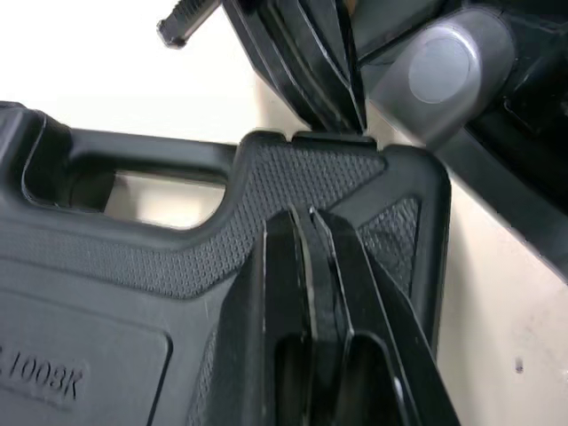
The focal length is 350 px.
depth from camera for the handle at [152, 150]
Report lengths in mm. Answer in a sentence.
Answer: In camera coordinates, the handle at [152, 150] has a depth of 145 mm.
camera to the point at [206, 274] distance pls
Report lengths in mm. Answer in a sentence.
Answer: Along the camera's viewing axis, the point at [206, 274] is 104 mm out.
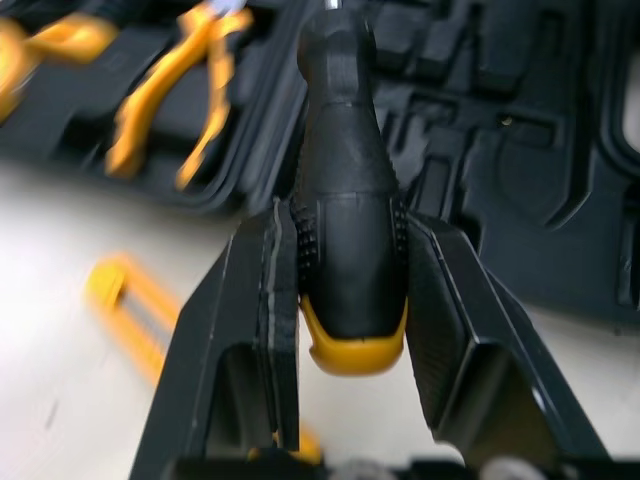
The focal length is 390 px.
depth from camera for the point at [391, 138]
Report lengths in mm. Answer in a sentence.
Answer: In camera coordinates, the point at [391, 138] has a depth of 187 mm.
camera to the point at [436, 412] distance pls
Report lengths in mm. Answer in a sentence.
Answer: Along the camera's viewing axis, the point at [436, 412] is 66 mm out.
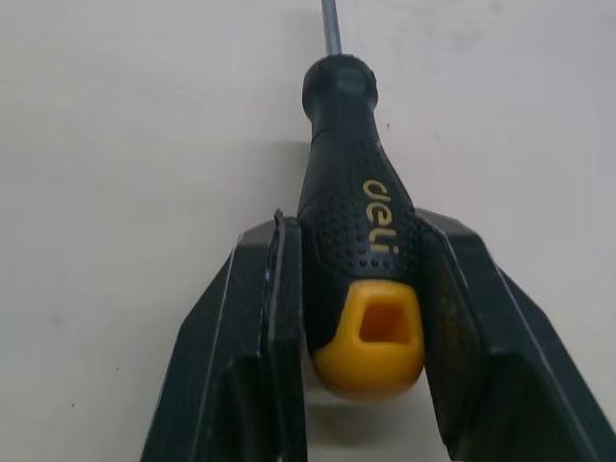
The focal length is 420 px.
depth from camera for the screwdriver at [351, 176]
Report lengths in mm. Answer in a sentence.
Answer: In camera coordinates, the screwdriver at [351, 176] has a depth of 83 mm.
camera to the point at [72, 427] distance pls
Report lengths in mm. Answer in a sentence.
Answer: Along the camera's viewing axis, the point at [72, 427] is 82 mm out.
